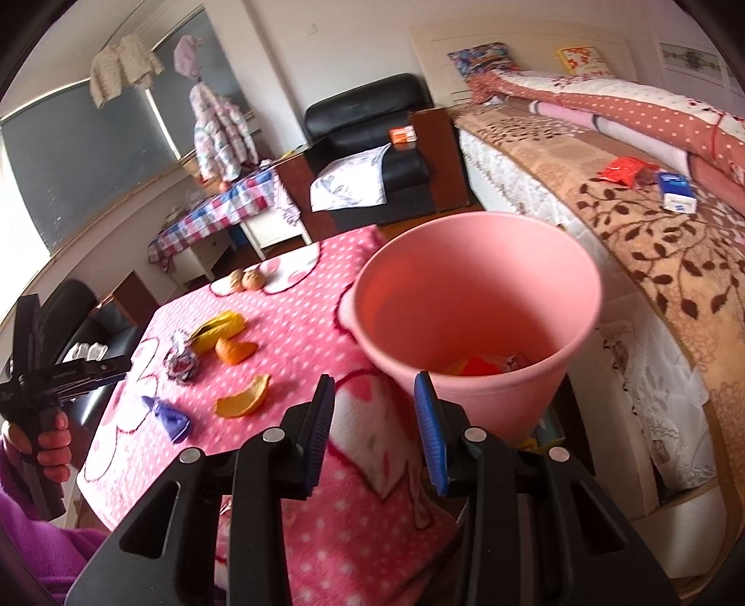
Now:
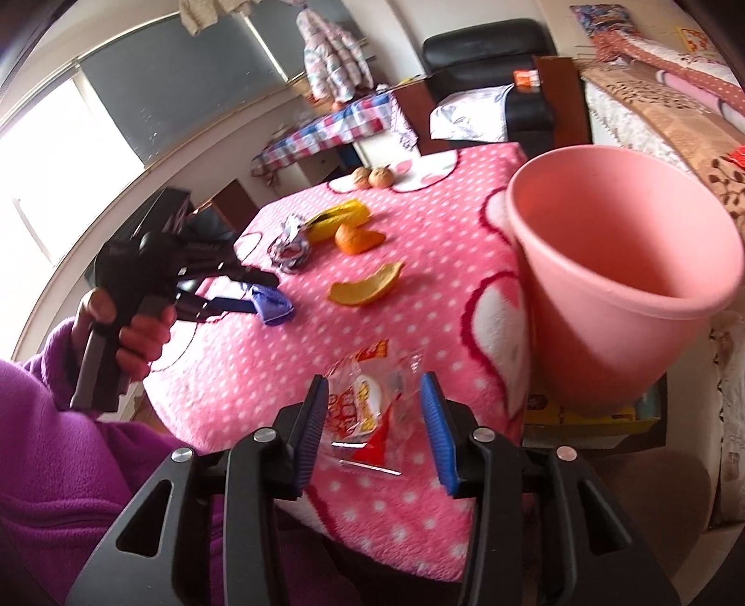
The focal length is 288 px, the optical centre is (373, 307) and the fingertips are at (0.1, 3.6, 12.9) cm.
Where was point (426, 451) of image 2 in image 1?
[309, 532]
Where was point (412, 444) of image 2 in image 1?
[297, 528]
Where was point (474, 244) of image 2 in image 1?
[328, 347]
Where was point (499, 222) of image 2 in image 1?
[350, 321]
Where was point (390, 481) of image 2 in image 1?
[289, 557]
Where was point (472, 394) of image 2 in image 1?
[333, 485]
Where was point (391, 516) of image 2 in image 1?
[297, 582]
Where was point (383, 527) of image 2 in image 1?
[294, 591]
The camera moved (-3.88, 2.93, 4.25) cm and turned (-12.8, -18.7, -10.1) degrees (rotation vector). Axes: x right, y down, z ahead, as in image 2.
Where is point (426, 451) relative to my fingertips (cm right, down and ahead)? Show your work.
Match in image 1: (309, 532)
Lens distortion: too large to triangulate
Estimated depth: about 13.6 cm
Right of the camera: about 2.8 cm
Down from the camera: about 7.6 cm
Offset = (right, down, depth) - fingertips = (2.8, 7.6, 13.6) - (0.1, 3.6, 12.9) = (2.7, 4.0, 0.7) cm
Is that point where the fingertips would close? no
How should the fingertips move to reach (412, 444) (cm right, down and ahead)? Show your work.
Match in image 1: (297, 528)
Lens distortion: too large to triangulate
Estimated depth: about 14.2 cm
Right of the camera: about 2.1 cm
Down from the camera: about 7.4 cm
Offset = (right, down, depth) - fingertips = (2.1, 7.4, 14.2) - (0.1, 3.6, 12.9) = (2.0, 3.8, 1.3) cm
Is that point where the fingertips would close? no
